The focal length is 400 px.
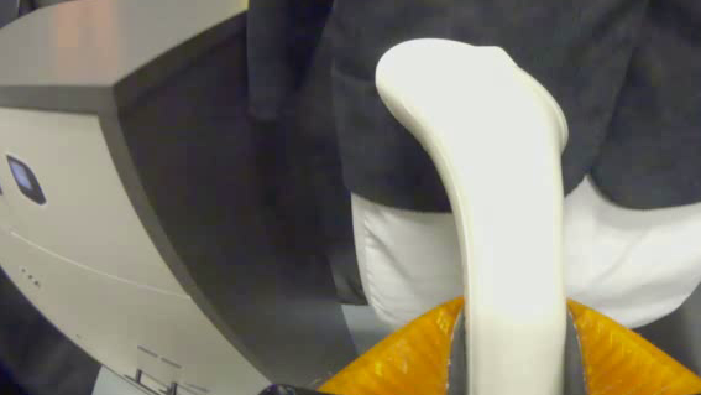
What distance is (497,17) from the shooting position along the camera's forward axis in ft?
0.574

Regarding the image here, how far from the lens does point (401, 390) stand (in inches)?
3.56

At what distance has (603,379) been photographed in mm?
77

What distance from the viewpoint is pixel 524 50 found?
0.176 metres

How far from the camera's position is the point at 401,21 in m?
0.186

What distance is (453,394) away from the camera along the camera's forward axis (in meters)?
0.087

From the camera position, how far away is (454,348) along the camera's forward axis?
0.357 feet
